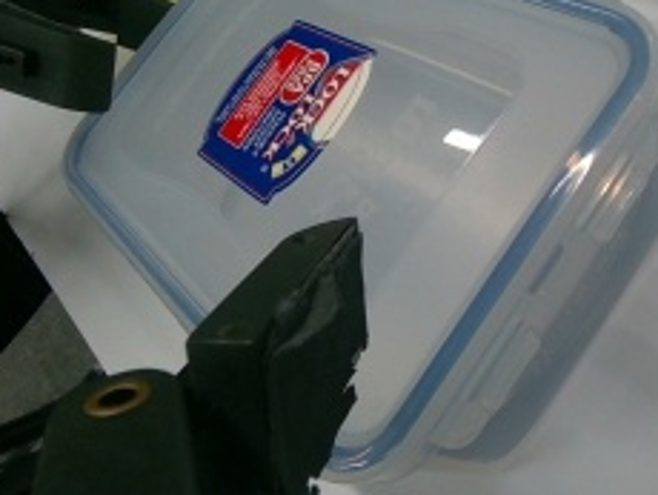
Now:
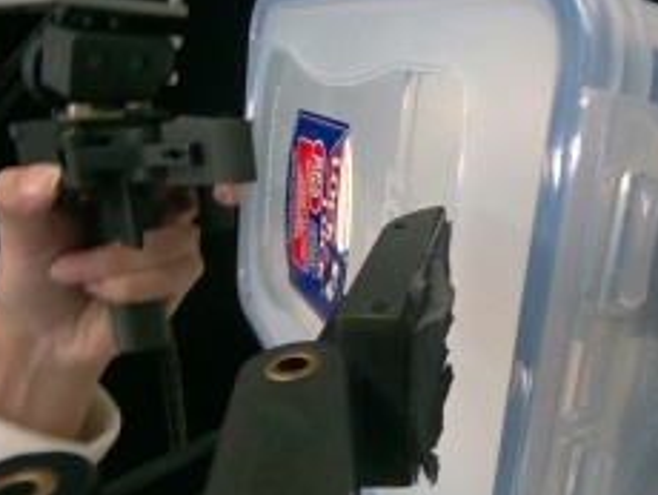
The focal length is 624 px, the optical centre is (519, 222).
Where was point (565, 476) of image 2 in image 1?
moved
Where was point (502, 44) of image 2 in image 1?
moved
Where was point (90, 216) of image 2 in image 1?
out of view
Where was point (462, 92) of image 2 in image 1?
moved
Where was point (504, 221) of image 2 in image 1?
moved
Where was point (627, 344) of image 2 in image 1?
moved
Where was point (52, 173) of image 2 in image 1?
out of view
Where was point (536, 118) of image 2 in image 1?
moved
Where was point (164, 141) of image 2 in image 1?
moved
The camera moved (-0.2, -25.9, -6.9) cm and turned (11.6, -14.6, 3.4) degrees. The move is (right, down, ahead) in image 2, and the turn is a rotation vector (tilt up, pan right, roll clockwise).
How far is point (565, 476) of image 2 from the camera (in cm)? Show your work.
Match in image 1: it moved, so can't triangulate
Depth ≈ 9.0 cm
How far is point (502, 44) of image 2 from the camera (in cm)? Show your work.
Match in image 1: it moved, so can't triangulate
Depth ≈ 9.5 cm
